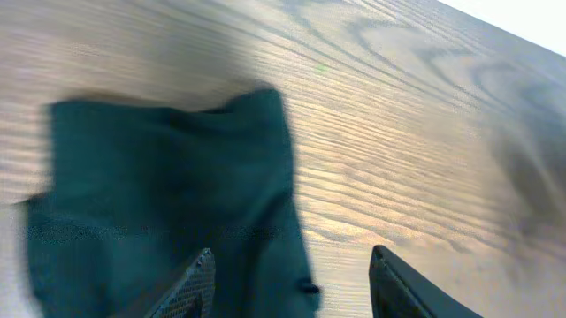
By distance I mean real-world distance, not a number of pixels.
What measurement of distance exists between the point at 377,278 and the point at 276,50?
0.279 meters

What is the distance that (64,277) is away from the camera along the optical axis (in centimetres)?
21.0

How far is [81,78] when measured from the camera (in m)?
0.244

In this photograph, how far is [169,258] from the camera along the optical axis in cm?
23.7

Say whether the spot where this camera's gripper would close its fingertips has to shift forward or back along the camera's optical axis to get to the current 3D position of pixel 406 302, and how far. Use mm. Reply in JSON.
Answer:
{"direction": "back", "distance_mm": 30}

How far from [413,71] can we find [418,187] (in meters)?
0.153

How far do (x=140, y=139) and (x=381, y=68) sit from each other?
0.287 metres

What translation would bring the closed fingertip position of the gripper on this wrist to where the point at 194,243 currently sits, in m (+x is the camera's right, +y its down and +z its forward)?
(-0.077, 0.039, 0.152)

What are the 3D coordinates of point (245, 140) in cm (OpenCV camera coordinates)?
(-3.8, -1.9, 27.9)

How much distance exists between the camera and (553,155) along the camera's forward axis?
0.447 meters

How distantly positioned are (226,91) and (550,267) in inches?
19.57

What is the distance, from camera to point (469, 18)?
1.424 ft

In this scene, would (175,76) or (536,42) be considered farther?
(536,42)

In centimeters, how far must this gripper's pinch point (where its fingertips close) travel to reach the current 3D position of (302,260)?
19.8

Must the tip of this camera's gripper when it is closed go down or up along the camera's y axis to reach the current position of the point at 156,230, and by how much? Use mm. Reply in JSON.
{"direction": "down", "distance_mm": 26}

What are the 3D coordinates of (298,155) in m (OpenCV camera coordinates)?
(0.014, -0.005, 0.300)

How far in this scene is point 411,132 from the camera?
35.7 centimetres

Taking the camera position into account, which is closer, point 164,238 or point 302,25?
point 164,238

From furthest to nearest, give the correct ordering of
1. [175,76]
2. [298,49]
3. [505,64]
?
1. [505,64]
2. [298,49]
3. [175,76]

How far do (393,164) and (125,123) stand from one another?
0.284 metres

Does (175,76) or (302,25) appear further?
(302,25)

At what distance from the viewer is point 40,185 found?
220 mm

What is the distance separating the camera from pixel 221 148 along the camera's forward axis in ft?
0.884

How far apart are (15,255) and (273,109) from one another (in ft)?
0.787

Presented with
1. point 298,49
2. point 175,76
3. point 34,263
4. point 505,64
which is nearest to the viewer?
point 34,263

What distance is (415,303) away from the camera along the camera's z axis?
6.1cm

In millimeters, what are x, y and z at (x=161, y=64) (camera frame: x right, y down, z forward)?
(-117, -91, 270)
